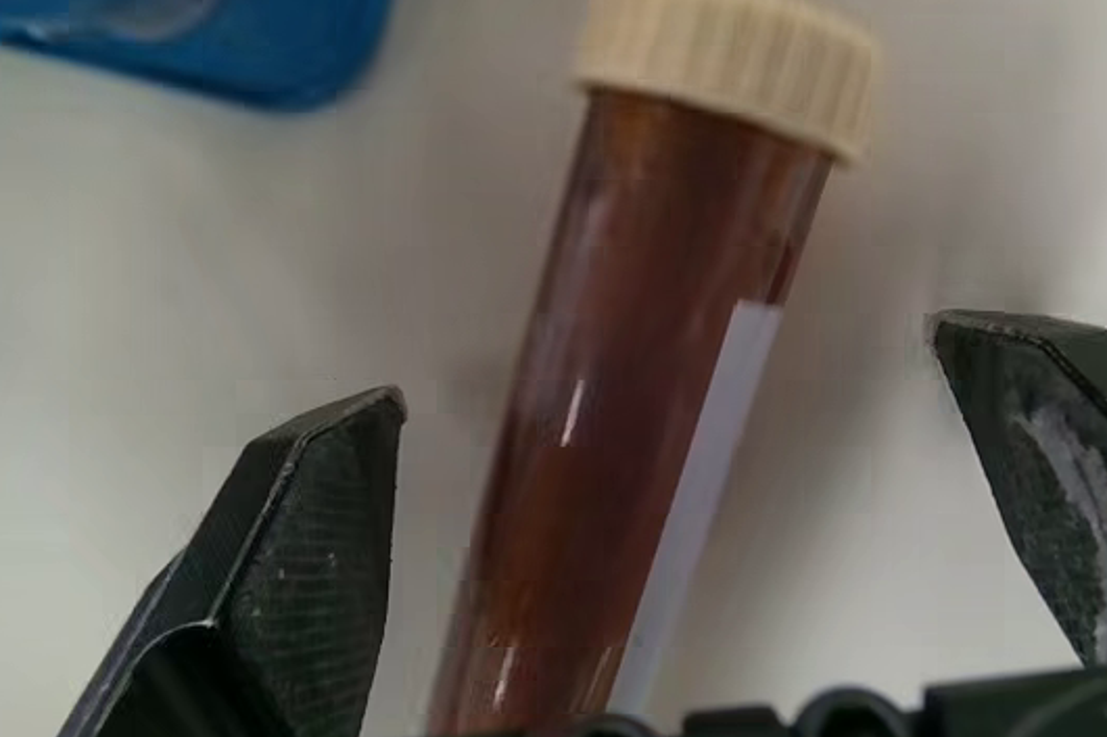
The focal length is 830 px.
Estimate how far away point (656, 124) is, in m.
0.083
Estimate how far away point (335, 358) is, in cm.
11.6
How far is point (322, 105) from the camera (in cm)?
11.2
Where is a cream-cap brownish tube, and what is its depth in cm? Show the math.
Pixel: (763, 55)
Opposite edges: (589, 9), (869, 93)
Size in the image = √((869 - 589)² + (93 - 9)²) = 292 px
Actual size ≈ 3.0 cm
Depth = focal length · actual size / size in the image = 830 · 3.0 / 292 = 8.5 cm
